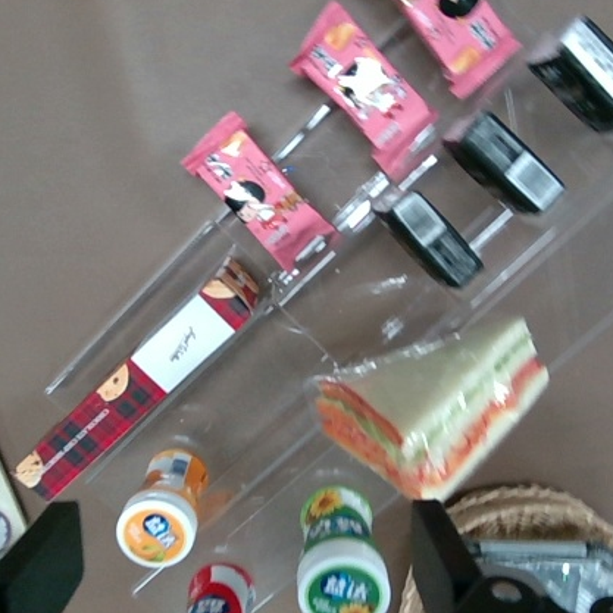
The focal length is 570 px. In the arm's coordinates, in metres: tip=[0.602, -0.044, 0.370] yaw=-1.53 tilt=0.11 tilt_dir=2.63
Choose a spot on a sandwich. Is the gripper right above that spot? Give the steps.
Sandwich: at (435, 406)
Spot straight below the gripper: (301, 278)
Gap right in the picture ≈ 0.078 m
Gap up in the picture ≈ -0.031 m
Picture right, in the arm's axes = (cos(yaw), sin(yaw)) = (cos(-1.53), sin(-1.53)) = (0.041, -0.999)
Picture up, in the arm's axes = (-sin(yaw), cos(yaw)) = (0.999, 0.041)
Move = gap right * picture right + gap up * picture up = 0.078 * (0.041, -0.999) + (-0.031) * (0.999, 0.041) = (-0.028, -0.079) m
Target = tip + move = (0.602, -0.044) + (-0.028, -0.079) = (0.574, -0.123) m
Distance to move = sqrt((-0.028)^2 + (-0.079)^2) = 0.084 m
Lined up (within 0.02 m)? 0.084 >= 0.02, so no
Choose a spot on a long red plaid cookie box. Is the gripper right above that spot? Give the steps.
Long red plaid cookie box: at (141, 377)
Spot straight below the gripper: (301, 278)
Gap right in the picture ≈ -0.120 m
Gap up in the picture ≈ -0.056 m
Picture right, in the arm's axes = (cos(yaw), sin(yaw)) = (cos(-1.53), sin(-1.53)) = (0.041, -0.999)
Picture up, in the arm's axes = (-sin(yaw), cos(yaw)) = (0.999, 0.041)
Move = gap right * picture right + gap up * picture up = -0.120 * (0.041, -0.999) + (-0.056) * (0.999, 0.041) = (-0.061, 0.118) m
Target = tip + move = (0.602, -0.044) + (-0.061, 0.118) = (0.541, 0.074) m
Distance to move = sqrt((-0.061)^2 + 0.118^2) = 0.133 m
Lined up (within 0.02 m)? 0.133 >= 0.02, so no
